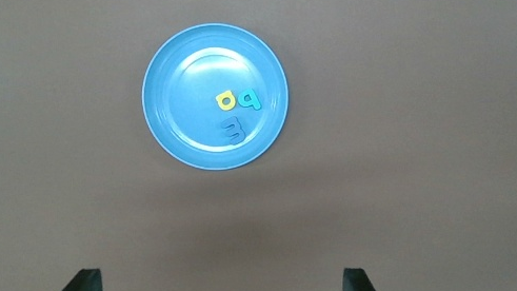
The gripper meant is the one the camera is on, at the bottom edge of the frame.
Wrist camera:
The forward offset of the blue plate located at x=174, y=102 from the gripper's fingertips along the gripper's pointing direction is 40.9 cm.
Seen from the wrist camera, the blue plate located at x=174, y=102 sits off the gripper axis vertically, at 5.6 cm up.
Laterally, the blue plate located at x=174, y=102 lies away from the gripper tips by 9.5 cm left.
